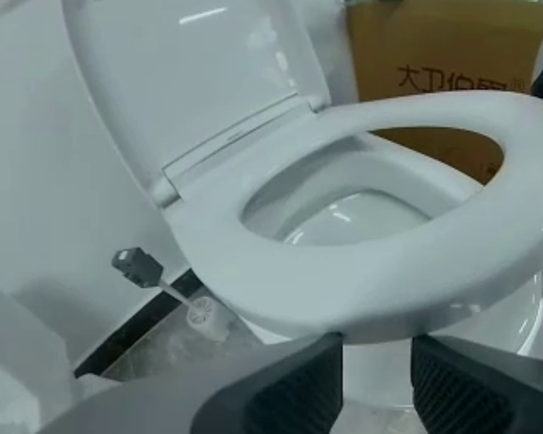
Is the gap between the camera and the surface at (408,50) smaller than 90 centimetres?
Yes

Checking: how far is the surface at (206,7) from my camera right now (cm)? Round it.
The surface at (206,7) sits about 40 centimetres away.

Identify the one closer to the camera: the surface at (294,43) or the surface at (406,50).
Going with the surface at (294,43).

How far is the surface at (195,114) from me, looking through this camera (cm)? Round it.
Around 46 centimetres.

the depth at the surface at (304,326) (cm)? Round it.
It's 11 centimetres away.

